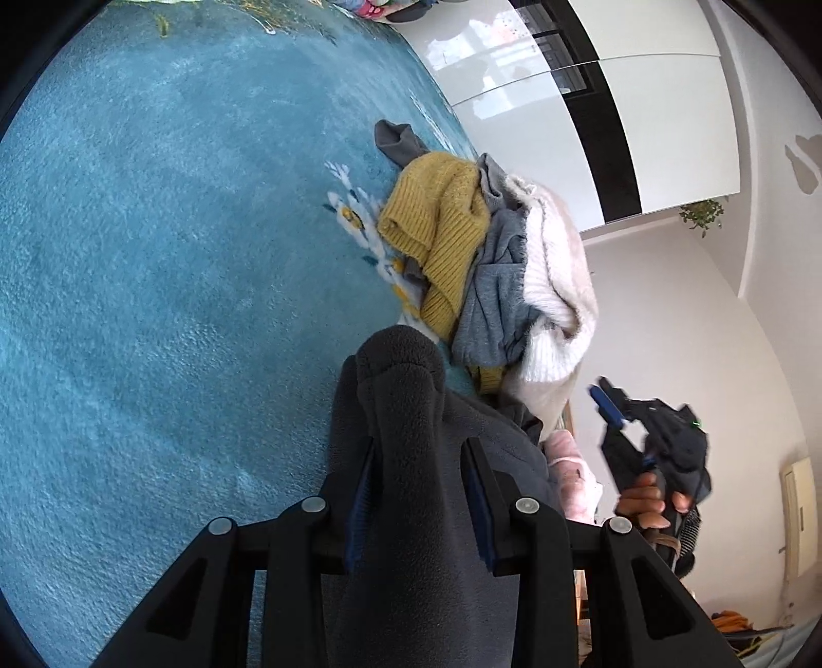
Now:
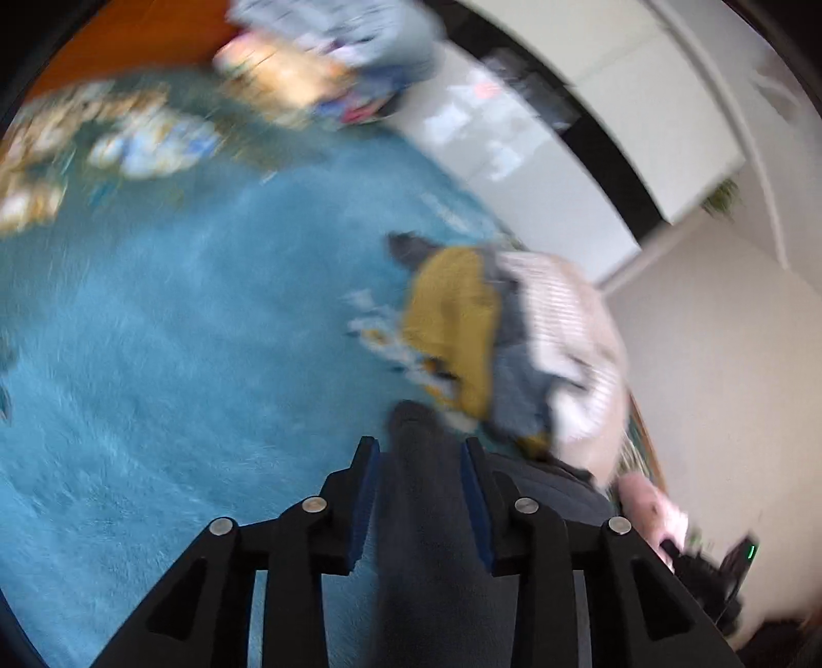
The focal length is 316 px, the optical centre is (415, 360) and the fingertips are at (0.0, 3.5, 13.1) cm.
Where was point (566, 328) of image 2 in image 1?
[558, 265]
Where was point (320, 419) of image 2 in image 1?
[274, 297]
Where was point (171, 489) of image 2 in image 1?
[61, 386]
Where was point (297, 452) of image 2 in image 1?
[240, 338]
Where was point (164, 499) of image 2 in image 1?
[51, 403]
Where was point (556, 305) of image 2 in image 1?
[551, 239]
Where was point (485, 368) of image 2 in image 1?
[462, 282]
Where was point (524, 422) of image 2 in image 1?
[488, 349]
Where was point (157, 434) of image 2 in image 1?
[54, 297]
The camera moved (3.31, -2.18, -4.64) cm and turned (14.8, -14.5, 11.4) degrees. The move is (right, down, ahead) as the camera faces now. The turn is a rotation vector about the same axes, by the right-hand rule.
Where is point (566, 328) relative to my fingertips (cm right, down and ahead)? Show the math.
Same point in image 1: (558, 265)
Lens distortion: noticeable, but triangulation still works here
With the camera's turn undone = (558, 265) rotated by (-14.8, 14.5, -11.4) degrees = (639, 305)
Shift in x = 639 − 566 = 73 px
Pixels from centre = 639 − 415 = 224 px
Depth = (focal length × move right − pixels from centre × move ahead) ÷ shift = (316 × 3.31 − 224 × (-4.64)) ÷ 73 = (1045.96 − (-1039.36)) ÷ 73 = 2085.32 ÷ 73 = 28.6 cm
Right of the camera ≈ 15.0 cm
Down from the camera ≈ -3.2 cm
From the fingertips = (right, down, depth) − fingertips = (15.0, -3.2, 28.6) − (0.0, 3.5, 13.1) = (15.0, -6.7, 15.5) cm
Would closing now pinch that exact spot? no
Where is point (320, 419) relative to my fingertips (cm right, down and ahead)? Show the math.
Same point in image 1: (274, 297)
Lens distortion: too large to triangulate
Estimated depth ≈ 21.4 cm
Right of the camera ≈ -6.7 cm
Down from the camera ≈ 4.1 cm
From the fingertips = (right, down, depth) − fingertips = (-6.7, 4.1, 21.4) − (0.0, 3.5, 13.1) = (-6.7, 0.6, 8.3) cm
Would closing now pinch that exact spot? no
